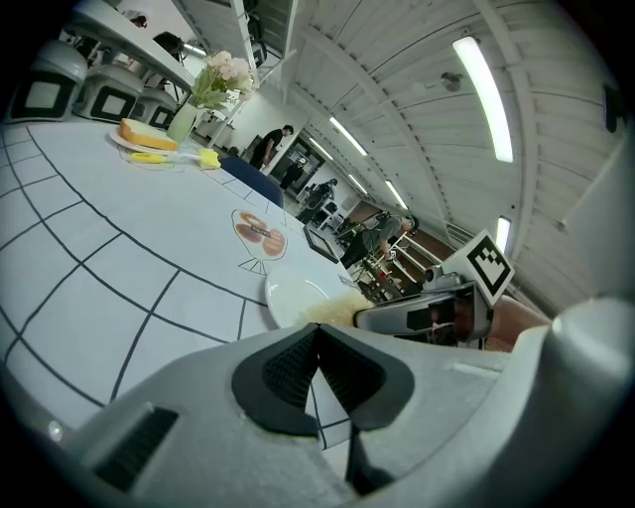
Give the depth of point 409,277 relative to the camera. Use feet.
11.6 feet.
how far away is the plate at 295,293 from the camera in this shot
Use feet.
0.7 feet.
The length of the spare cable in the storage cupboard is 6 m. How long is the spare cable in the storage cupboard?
The spare cable in the storage cupboard is 6 m long.
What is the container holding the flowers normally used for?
Displaying cut flowers in water
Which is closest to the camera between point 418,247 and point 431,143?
Point 431,143.
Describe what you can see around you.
Your gripper is over a white table marked with black lines, with plates, a slice of bread and a vase of flowers on it. Another gripper-like device with a black and white square marker is at the right. Behind the table, several people are in a large room with a white ribbed ceiling and long bright lights.
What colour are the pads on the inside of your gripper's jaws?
The pads on your gripper's jaws are black.
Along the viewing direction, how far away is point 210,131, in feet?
10.2 feet.
